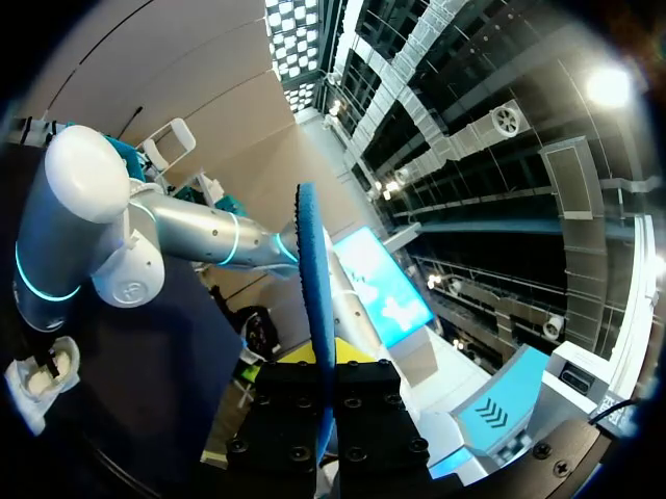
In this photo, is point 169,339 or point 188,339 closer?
point 169,339

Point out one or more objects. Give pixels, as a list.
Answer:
- insole [313,270]

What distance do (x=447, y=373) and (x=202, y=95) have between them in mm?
4354

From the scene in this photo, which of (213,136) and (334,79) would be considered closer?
(213,136)

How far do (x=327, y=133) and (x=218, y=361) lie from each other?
7.854 metres

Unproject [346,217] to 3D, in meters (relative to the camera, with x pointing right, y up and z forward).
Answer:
(0.164, 0.406, 2.399)

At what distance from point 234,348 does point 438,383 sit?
2.606m

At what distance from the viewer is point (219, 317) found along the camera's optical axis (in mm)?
881

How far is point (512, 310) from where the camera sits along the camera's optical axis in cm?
376.5

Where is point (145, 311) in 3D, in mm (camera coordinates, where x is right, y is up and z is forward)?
(-554, -169, 466)

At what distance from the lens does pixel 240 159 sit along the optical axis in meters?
2.244

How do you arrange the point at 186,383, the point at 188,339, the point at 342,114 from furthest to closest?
the point at 342,114 → the point at 188,339 → the point at 186,383

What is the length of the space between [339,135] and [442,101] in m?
4.226

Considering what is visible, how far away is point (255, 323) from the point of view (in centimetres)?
152.2

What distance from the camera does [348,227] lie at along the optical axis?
2.395 meters

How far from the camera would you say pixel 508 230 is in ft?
10.062

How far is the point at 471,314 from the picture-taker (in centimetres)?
557.9

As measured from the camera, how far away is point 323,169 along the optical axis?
7.845 feet
